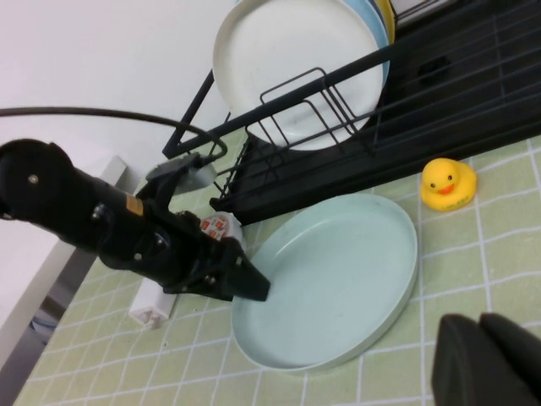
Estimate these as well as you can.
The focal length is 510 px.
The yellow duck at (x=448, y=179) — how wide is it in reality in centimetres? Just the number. 4
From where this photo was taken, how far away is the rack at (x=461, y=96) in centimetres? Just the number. 50
